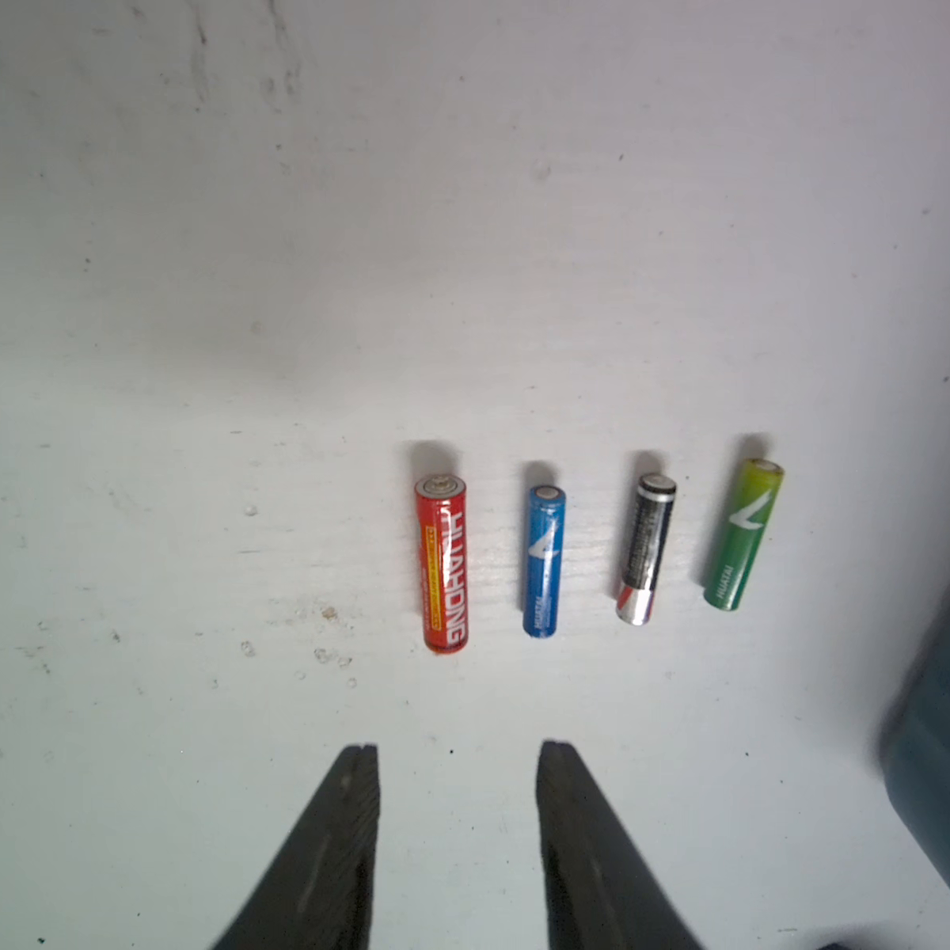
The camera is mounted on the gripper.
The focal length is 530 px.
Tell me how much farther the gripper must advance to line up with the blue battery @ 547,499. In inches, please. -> 2.4 in from the fingertips.
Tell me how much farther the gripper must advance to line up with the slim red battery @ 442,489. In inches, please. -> 2.3 in from the fingertips.
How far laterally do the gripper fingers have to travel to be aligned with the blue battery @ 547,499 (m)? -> Something like 0.022 m to the right.
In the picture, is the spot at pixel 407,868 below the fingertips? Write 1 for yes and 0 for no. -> 1.
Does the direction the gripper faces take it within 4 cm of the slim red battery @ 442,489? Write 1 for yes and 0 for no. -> 1
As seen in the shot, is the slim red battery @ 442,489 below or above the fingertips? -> In the shot, the slim red battery @ 442,489 is above the fingertips.
